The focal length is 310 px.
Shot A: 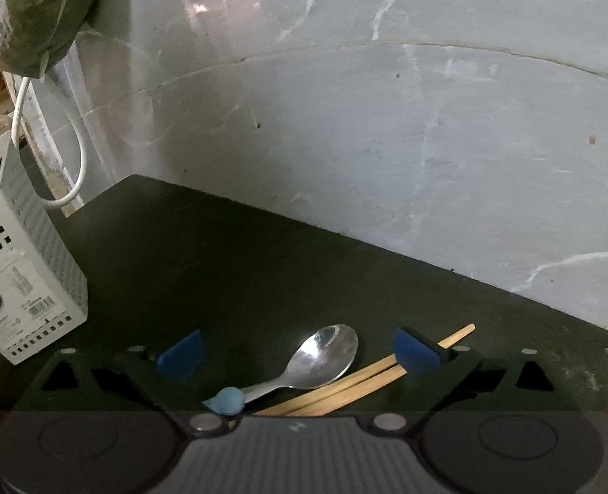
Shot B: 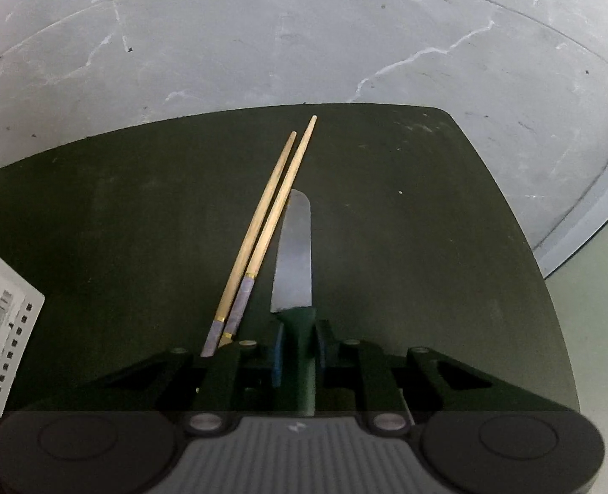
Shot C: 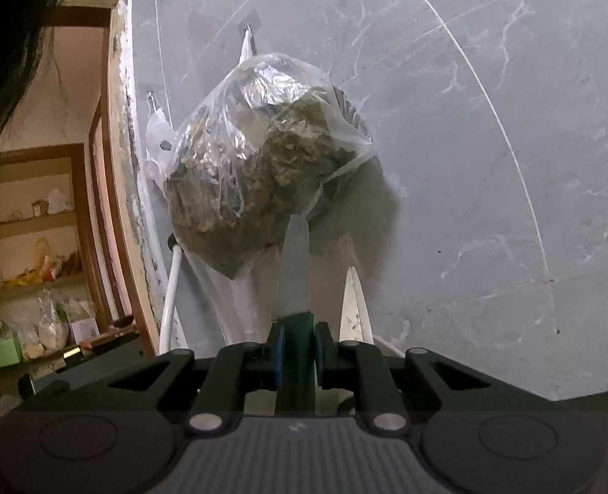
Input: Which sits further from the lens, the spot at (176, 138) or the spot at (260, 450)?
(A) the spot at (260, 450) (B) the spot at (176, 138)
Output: B
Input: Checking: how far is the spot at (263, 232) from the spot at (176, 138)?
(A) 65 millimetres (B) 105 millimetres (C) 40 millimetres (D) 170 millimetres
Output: D
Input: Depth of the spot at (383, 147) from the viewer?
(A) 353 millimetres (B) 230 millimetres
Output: A
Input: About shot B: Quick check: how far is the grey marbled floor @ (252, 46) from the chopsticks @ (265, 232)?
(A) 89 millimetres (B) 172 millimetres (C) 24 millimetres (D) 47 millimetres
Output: B
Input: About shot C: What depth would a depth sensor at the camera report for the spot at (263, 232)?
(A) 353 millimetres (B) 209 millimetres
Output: A
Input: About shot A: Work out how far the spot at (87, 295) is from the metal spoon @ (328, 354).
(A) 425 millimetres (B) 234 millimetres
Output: B
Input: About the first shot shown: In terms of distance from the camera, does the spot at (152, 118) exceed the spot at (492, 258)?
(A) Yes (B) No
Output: A
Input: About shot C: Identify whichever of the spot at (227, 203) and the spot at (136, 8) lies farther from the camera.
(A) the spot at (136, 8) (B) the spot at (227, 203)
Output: A
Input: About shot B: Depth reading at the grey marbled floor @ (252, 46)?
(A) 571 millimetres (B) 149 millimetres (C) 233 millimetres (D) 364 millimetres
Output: C
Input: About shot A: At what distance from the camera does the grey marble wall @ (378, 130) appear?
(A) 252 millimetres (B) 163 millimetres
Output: B
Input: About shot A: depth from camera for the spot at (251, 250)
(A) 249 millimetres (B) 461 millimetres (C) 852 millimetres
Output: A
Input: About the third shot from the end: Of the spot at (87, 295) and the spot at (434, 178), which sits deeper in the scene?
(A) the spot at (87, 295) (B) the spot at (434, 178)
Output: A
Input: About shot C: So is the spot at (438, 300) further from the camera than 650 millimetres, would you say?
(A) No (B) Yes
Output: A
